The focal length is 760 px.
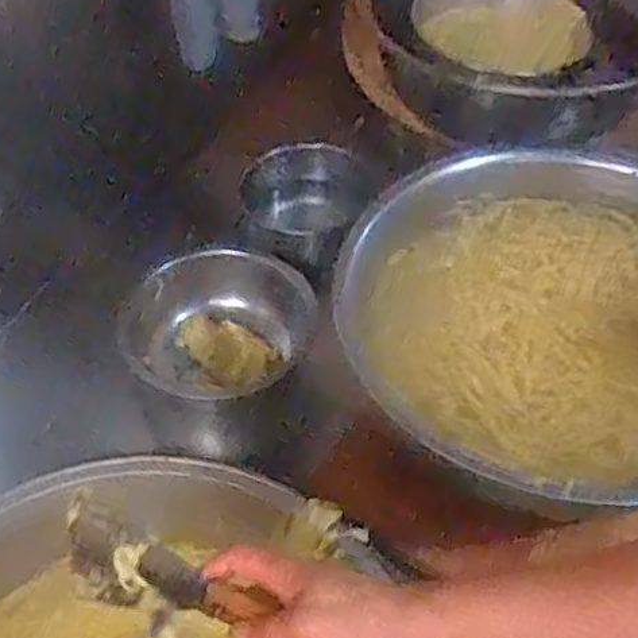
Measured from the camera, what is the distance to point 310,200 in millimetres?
1013

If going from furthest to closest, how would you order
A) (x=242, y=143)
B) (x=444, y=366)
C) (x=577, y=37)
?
(x=577, y=37) → (x=242, y=143) → (x=444, y=366)

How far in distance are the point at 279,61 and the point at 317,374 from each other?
0.43 m

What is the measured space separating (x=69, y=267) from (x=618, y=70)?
32.25 inches

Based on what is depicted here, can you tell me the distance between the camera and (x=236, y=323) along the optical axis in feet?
2.90

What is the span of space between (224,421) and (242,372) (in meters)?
0.06

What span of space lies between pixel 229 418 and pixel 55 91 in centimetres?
42.0

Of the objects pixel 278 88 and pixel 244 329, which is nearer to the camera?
pixel 244 329

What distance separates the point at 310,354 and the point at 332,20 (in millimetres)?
429

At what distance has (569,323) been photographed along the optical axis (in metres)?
0.77

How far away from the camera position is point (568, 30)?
110.6 cm

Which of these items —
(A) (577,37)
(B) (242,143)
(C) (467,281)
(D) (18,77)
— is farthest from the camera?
(A) (577,37)

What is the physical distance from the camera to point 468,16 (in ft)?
3.64

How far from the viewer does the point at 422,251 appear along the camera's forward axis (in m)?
0.81

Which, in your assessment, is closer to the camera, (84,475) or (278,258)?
(84,475)

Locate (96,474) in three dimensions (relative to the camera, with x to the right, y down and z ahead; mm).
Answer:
(-223, 156, 727)

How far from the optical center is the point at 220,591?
1.457ft

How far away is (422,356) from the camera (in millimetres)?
723

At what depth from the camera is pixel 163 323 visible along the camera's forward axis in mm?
882

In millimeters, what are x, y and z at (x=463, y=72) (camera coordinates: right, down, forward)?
(162, -276, 985)

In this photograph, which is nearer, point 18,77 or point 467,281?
point 467,281

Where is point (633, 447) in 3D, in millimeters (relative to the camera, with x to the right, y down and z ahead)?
(268, 116, 678)

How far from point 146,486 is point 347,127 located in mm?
583
